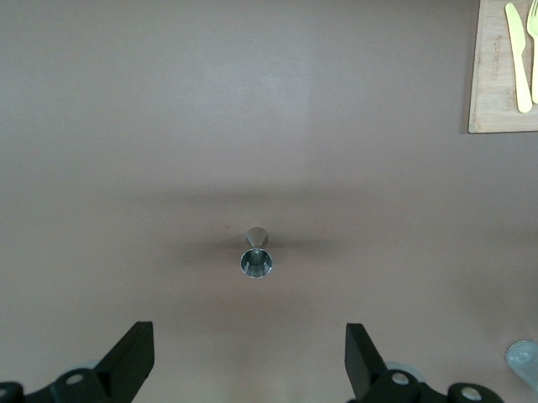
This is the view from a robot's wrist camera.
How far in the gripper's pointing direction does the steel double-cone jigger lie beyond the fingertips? 33 centimeters.
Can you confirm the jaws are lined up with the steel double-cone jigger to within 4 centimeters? No.
